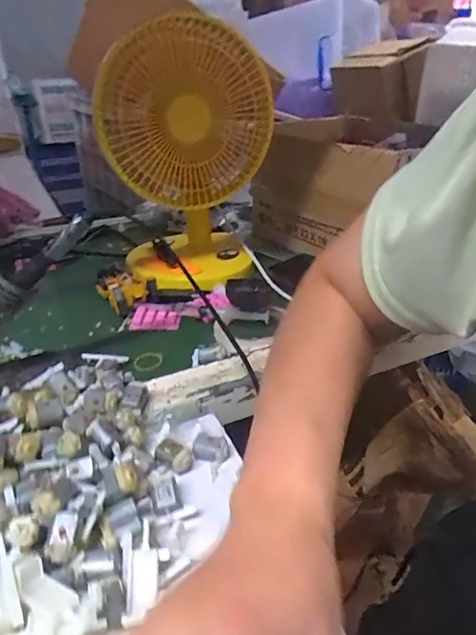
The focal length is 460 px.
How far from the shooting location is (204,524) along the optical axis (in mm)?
328

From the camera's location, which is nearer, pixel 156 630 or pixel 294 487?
pixel 156 630

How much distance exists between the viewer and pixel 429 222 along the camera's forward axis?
0.24 metres

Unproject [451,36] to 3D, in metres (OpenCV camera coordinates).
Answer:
(0.557, -0.733, 1.202)

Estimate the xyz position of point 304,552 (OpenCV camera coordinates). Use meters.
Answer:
(0.029, 0.103, 0.203)

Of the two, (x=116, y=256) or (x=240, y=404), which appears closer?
(x=240, y=404)

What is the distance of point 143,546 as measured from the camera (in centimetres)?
28.9

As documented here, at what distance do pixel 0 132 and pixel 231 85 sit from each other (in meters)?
1.56

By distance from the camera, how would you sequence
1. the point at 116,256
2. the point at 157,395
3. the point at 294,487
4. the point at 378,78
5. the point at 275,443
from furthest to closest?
the point at 378,78, the point at 116,256, the point at 157,395, the point at 275,443, the point at 294,487

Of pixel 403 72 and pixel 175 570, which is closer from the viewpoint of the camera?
pixel 175 570

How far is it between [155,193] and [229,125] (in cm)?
12.5

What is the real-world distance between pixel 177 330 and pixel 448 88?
3.529 ft

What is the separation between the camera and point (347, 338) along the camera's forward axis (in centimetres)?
32.5

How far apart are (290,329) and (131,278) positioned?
34.4 centimetres

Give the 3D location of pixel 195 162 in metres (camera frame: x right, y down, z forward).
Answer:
(-0.055, -0.201, 0.596)

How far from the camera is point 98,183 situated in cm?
158.9

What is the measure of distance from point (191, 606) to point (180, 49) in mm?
596

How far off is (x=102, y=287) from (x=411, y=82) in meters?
1.33

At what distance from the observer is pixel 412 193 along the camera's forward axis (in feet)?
0.88

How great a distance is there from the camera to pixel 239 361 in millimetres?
471

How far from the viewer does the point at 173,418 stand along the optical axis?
417mm

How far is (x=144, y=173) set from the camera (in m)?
0.57

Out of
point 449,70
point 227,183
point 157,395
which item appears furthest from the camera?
point 449,70
